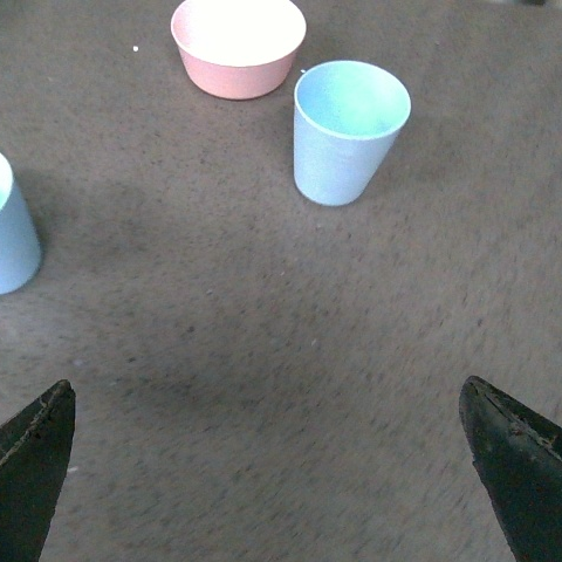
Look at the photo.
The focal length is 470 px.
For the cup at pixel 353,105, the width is 67 millimeters.
